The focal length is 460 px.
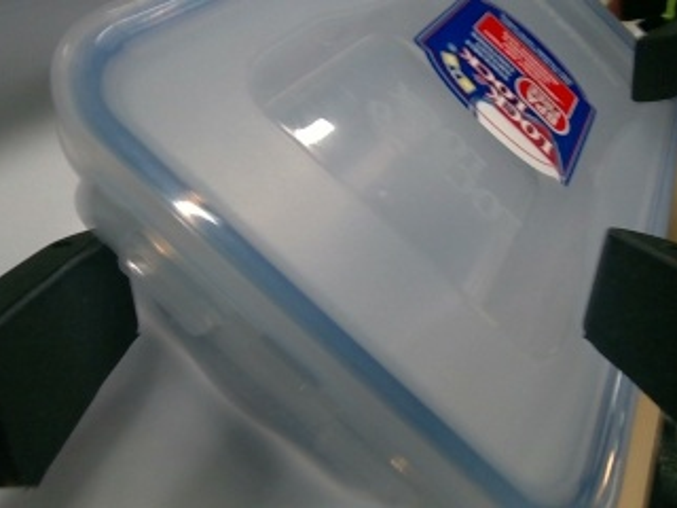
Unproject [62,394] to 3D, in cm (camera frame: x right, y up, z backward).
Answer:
(-4.2, -2.2, -6.9)

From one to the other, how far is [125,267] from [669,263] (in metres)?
0.095

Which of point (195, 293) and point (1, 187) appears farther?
point (1, 187)

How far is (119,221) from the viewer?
0.081 m

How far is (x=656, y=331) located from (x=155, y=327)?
11.5cm

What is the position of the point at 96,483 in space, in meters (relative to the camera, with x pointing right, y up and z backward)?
(-0.057, -0.054, -0.106)

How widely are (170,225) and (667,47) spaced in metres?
0.186

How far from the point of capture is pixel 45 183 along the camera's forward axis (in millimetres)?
128

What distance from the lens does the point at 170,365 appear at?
4.89 inches

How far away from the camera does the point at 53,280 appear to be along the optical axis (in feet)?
0.217

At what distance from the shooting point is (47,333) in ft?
0.213

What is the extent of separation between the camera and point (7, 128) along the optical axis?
129mm

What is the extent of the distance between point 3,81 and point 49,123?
0.018 metres

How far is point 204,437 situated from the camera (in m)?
0.121

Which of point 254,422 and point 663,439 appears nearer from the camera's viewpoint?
point 254,422

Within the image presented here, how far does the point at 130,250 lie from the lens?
8.3 cm

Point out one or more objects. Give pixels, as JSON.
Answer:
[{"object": "container", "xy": [356, 191]}]

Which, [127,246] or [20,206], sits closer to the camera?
[127,246]
